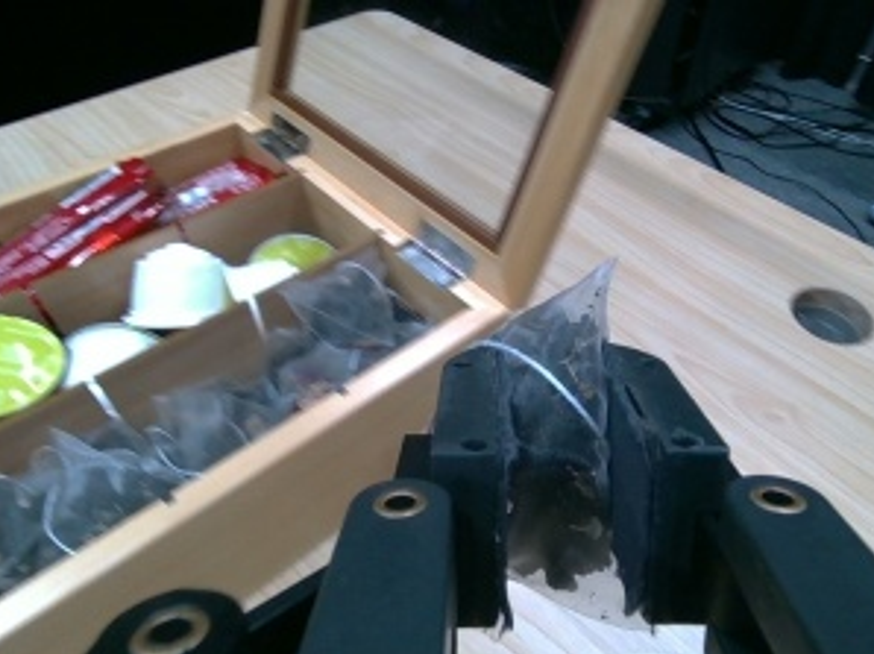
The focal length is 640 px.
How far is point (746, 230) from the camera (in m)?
0.447
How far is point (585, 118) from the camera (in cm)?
24.3
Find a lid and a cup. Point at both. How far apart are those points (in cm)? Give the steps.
Lid: pixel (458, 139), depth: about 30.9 cm
Cup: pixel (177, 297), depth: about 28.5 cm
Gap across the image: about 14.8 cm
Depth gap = 30.9 - 28.5 = 2.4 cm
Distance = sqrt(gap across the image^2 + depth gap^2) = sqrt(14.8^2 + 2.4^2) = 15.0 cm
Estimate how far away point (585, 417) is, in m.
0.093
